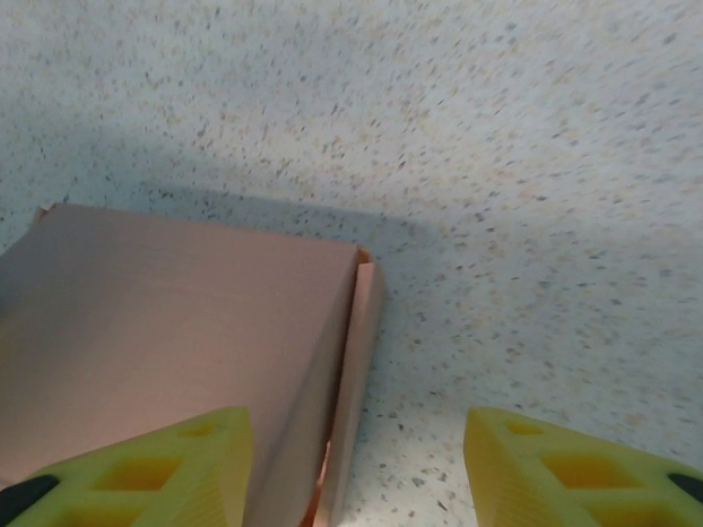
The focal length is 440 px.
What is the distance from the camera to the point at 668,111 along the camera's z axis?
0.645 ft

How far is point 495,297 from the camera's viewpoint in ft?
0.613

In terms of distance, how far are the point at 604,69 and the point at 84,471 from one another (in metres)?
0.247

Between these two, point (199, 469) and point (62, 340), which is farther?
point (62, 340)

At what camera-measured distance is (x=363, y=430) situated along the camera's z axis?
181 mm

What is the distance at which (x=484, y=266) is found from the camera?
0.192 metres

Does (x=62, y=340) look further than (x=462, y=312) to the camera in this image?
No

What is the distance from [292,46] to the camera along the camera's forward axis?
0.247 metres

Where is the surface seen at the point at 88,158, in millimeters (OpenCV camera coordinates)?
(-150, -60, 251)

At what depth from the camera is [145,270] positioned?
0.159 m

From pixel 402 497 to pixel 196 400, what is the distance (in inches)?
3.73

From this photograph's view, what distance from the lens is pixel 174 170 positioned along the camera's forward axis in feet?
0.779

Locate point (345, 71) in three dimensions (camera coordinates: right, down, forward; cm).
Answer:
(-0.3, -10.2, 23.5)

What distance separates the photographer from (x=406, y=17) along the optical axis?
0.238 metres

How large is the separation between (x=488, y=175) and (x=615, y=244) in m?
0.061

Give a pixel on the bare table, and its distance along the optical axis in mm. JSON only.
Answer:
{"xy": [496, 158], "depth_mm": 205}

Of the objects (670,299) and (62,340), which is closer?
(62,340)

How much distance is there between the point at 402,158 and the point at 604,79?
0.331 feet
